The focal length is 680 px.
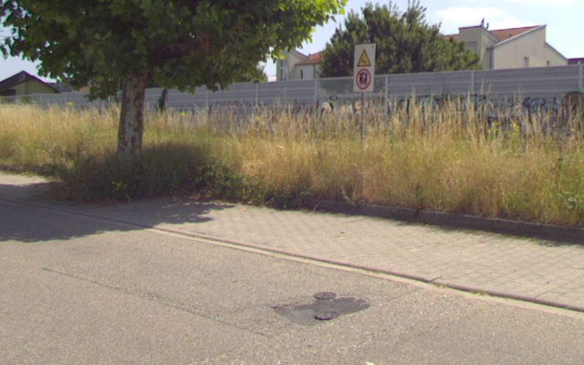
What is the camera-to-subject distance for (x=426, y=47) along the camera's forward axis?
1474 inches

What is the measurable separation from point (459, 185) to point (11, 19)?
28.2 feet

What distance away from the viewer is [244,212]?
11090mm

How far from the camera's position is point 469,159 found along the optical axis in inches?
385

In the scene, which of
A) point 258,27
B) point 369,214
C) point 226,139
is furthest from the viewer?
point 226,139

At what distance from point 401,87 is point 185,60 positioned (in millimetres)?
22709

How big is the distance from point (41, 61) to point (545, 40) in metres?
51.8

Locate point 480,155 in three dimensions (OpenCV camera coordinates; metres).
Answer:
(2.72, -0.37, 9.57)

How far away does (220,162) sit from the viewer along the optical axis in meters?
12.5

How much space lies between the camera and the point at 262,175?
11883 millimetres

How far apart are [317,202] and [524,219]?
3380 mm

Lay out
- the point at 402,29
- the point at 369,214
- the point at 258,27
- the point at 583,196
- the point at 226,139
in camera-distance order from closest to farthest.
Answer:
the point at 583,196 → the point at 369,214 → the point at 258,27 → the point at 226,139 → the point at 402,29

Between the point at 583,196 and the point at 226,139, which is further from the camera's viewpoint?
the point at 226,139

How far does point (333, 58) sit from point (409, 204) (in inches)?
1178

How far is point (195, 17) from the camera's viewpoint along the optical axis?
10025mm

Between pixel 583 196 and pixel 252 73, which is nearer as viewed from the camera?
pixel 583 196

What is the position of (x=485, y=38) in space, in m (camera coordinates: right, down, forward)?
(15.27, -10.92, 51.50)

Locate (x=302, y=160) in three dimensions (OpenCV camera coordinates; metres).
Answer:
(0.20, -0.39, 11.97)

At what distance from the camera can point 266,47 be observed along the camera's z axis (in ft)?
36.4

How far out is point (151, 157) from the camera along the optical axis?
1431 cm

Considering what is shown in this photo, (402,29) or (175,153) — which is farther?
(402,29)

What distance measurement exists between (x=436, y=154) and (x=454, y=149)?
356mm

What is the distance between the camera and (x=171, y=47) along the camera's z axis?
12.0 metres
